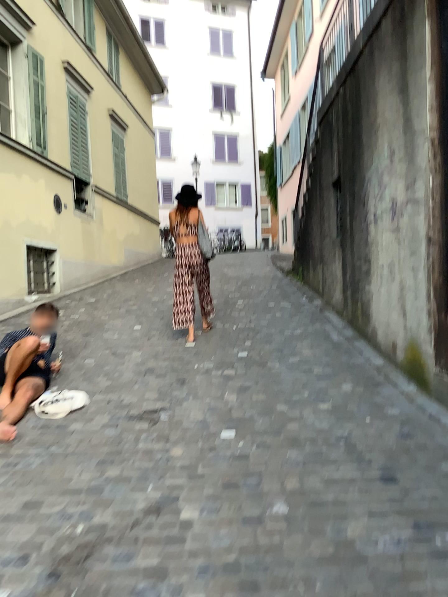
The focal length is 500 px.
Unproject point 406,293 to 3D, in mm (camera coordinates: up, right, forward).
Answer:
(-14, 1408, 3822)

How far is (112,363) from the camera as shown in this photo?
4.45 metres

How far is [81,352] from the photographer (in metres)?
4.78

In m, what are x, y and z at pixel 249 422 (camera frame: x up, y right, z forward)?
(-0.86, 0.18, 3.28)

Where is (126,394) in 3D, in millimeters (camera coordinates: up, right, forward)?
(-771, -732, 3746)

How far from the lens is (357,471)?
2646 millimetres

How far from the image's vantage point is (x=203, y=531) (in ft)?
6.95

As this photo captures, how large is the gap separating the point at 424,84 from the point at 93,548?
3.37 meters

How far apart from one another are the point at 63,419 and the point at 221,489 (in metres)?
1.36

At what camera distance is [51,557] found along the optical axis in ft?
6.37

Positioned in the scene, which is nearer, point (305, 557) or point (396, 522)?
point (305, 557)

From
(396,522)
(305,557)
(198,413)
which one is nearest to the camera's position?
(305,557)

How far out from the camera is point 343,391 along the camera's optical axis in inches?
150

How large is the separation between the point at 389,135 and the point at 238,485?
3.13 meters

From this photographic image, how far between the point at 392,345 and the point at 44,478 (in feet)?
9.29

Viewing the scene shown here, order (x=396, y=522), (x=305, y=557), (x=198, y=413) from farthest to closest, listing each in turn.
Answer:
1. (x=198, y=413)
2. (x=396, y=522)
3. (x=305, y=557)

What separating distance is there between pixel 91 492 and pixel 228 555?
80cm

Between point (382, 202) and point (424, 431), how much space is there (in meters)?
2.05

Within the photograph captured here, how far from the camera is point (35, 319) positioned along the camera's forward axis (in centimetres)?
415

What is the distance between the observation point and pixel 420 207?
3564 mm

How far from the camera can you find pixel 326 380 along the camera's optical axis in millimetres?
4082

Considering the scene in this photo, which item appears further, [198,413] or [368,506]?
[198,413]
